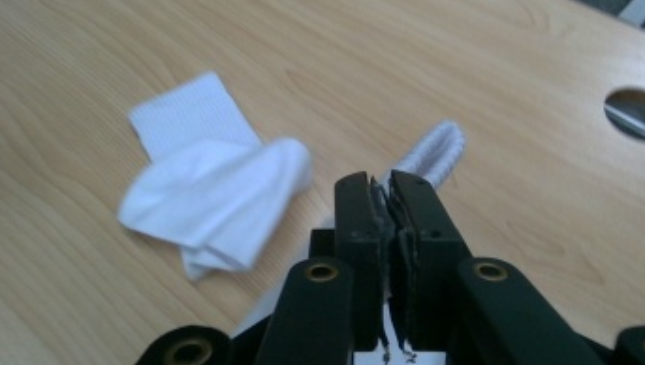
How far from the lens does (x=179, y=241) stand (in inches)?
9.51

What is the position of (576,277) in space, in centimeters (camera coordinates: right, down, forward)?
(14.8, 5.5, 23.0)

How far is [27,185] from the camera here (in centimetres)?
29.1

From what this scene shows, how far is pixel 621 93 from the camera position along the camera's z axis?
0.291 m

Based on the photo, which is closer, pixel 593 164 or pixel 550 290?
pixel 550 290

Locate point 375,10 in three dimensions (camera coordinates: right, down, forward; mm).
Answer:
(45, -146, 344)

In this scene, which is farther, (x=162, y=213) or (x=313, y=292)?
(x=162, y=213)

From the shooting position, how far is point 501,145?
274 mm

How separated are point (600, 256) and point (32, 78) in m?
0.432

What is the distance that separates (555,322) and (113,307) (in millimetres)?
250

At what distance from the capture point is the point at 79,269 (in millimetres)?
259

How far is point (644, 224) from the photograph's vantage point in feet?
0.790

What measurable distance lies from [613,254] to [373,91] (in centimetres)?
18.9

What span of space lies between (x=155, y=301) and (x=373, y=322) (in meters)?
0.200

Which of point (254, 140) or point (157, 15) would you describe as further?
point (157, 15)

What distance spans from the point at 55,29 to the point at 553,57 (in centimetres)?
41.5

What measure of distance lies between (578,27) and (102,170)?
380 mm

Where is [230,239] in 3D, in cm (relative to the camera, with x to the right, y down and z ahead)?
(-5.0, 3.1, 22.5)

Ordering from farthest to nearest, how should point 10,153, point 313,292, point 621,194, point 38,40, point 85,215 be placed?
point 38,40 → point 10,153 → point 85,215 → point 621,194 → point 313,292

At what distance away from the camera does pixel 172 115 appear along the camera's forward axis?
0.296 m

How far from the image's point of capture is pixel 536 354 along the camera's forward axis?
53 millimetres

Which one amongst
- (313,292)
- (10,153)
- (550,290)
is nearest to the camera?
(313,292)

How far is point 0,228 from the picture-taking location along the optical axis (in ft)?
0.911
